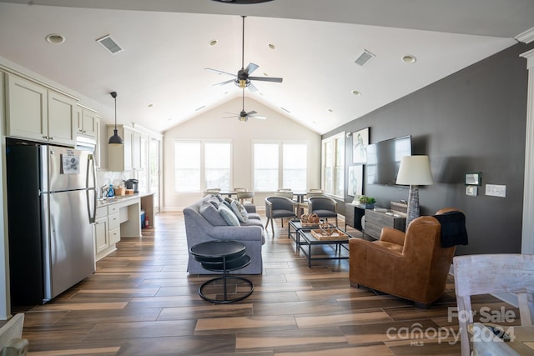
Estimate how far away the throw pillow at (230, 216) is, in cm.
339.8
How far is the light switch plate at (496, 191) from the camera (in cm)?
272.3
